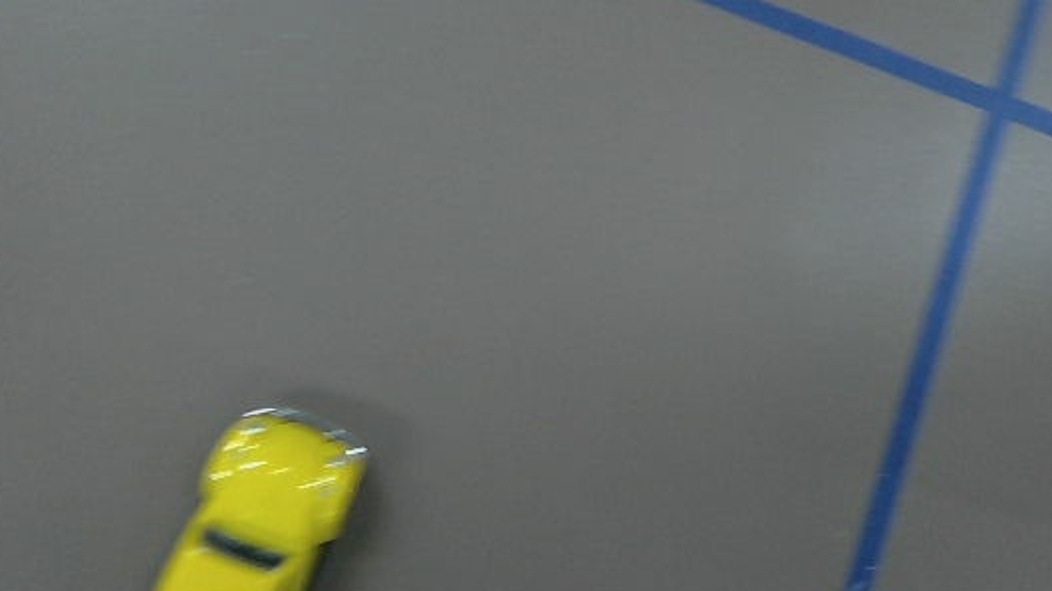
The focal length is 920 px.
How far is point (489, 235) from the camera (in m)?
0.368
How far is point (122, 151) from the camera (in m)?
0.362
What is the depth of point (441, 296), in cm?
36.3
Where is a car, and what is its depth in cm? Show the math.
Pixel: (282, 474)
Opposite edges: (181, 534), (306, 590)
Apparent span = √((306 − 181)² + (590 − 534)²) = 137 px
Actual span ≈ 4.7 cm
Distance = focal length × actual span / apparent span = 920 × 4.7 / 137 = 31.6 cm
